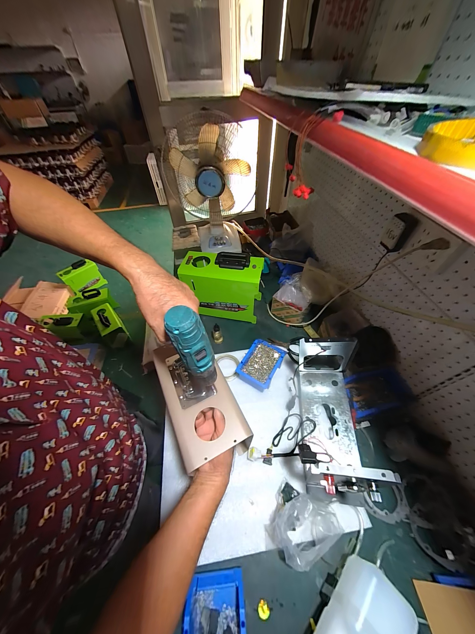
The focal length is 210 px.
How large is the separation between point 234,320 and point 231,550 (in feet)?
2.222

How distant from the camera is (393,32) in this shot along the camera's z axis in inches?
21.37

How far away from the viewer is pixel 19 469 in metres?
0.169

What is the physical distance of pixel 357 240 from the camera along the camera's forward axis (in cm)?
77.8

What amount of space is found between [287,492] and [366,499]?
0.204 meters

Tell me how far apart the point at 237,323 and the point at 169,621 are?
0.740m

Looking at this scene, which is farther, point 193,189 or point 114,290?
point 114,290

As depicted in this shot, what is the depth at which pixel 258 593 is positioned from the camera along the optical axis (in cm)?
44.7

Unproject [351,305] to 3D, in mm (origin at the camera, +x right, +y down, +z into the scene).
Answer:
(458, -47, 848)

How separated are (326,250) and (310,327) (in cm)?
38.4

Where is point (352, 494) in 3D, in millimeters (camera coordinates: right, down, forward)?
(287, 446, 520)

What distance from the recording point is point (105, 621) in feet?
0.785

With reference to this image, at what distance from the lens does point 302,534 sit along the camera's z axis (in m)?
0.489

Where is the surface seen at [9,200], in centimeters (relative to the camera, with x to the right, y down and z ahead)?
(-28.9, -14.7, 26.0)

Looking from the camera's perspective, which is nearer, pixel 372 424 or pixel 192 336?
pixel 192 336

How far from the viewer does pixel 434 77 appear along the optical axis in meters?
0.483

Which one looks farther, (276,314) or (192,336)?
(276,314)

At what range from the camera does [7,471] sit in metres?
0.160

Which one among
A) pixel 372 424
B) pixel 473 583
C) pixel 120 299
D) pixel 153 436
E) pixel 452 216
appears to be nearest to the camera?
pixel 452 216

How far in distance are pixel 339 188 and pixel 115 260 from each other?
0.892m

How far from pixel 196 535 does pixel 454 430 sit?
0.645 meters

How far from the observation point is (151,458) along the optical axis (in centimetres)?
86.9

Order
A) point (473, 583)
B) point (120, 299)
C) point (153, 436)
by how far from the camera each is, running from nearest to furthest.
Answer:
point (473, 583), point (153, 436), point (120, 299)
